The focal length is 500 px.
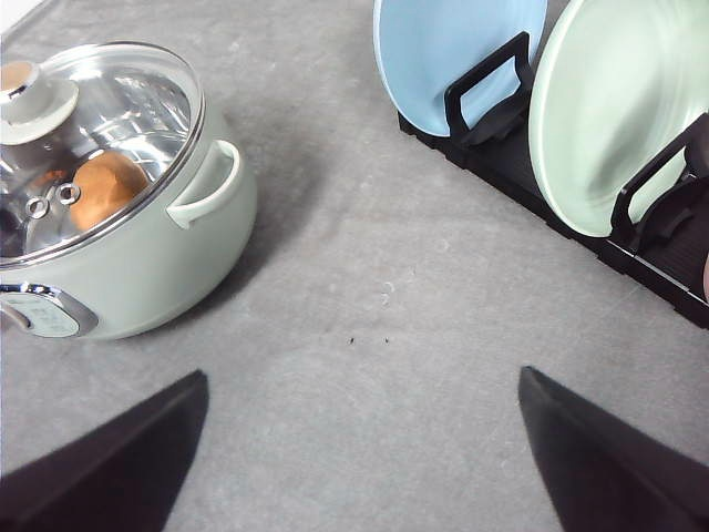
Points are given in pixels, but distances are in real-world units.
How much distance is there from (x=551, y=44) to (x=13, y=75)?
36.9cm

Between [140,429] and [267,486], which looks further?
[267,486]

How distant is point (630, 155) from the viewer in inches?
16.29

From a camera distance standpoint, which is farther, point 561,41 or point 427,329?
point 427,329

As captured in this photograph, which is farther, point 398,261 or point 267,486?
point 398,261

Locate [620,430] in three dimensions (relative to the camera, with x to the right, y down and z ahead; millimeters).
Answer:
(47, 31, 93)

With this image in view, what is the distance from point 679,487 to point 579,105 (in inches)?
13.76

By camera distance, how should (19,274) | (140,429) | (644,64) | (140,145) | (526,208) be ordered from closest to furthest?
(140,429)
(19,274)
(644,64)
(526,208)
(140,145)

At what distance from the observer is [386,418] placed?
0.373 metres

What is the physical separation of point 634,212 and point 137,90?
1.482 feet

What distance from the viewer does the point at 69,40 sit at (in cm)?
76.3

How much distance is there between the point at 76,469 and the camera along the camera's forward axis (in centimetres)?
7.9

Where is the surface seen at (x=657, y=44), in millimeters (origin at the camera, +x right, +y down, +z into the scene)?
(226, -170, 387)

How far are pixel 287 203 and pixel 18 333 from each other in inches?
11.15

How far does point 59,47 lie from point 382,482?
78.8 centimetres

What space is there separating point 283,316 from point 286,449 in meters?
0.112

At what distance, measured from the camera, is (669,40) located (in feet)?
1.272

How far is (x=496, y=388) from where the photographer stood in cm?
37.4

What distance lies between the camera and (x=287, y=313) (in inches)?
17.23

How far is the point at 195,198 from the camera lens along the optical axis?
1.236 feet

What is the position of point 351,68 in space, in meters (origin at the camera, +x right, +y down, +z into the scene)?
(-0.015, -0.239, 0.612)

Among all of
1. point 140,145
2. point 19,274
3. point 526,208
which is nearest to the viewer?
point 19,274

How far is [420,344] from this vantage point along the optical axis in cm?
40.2
